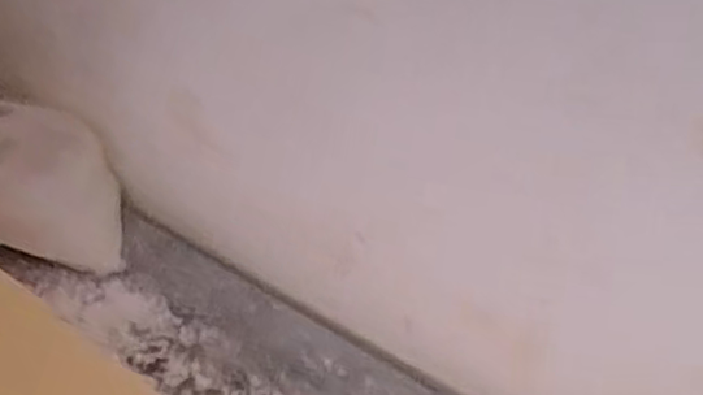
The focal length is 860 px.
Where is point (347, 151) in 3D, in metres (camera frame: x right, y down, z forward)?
(-0.002, -0.027, 0.502)

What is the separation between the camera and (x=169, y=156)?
0.588 m

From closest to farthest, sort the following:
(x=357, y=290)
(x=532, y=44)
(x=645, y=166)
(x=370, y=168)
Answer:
(x=532, y=44) → (x=645, y=166) → (x=370, y=168) → (x=357, y=290)

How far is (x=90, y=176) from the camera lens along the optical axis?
0.602 metres

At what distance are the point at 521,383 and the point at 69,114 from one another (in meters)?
0.360

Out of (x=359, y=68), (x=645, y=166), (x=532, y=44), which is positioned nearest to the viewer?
(x=532, y=44)

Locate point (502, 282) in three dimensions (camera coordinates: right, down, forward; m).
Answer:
(0.087, 0.049, 0.503)

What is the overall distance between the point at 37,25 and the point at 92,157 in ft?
0.321

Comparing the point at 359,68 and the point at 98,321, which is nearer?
the point at 359,68

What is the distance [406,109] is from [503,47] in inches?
3.51

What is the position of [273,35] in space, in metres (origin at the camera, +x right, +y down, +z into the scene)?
(-0.042, -0.088, 0.467)

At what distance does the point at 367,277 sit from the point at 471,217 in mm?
101

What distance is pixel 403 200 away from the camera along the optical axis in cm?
50.3

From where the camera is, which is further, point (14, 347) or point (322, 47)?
point (14, 347)

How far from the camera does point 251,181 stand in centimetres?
55.8

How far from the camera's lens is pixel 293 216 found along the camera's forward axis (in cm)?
56.0

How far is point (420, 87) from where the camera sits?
0.435m

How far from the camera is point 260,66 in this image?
49.2cm

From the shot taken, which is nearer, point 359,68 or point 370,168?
point 359,68

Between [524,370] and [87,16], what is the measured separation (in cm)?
35.2

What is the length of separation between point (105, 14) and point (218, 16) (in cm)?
9.5

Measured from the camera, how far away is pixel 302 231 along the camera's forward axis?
0.564m

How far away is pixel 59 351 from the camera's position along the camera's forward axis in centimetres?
54.1
